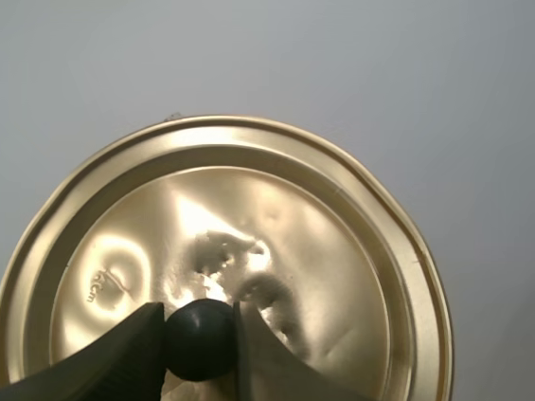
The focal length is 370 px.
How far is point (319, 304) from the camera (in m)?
0.14
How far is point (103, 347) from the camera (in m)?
0.09
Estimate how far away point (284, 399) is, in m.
0.06
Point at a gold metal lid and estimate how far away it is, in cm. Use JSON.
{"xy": [228, 209], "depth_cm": 14.4}
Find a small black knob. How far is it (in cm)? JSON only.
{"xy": [199, 331], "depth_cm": 11.5}
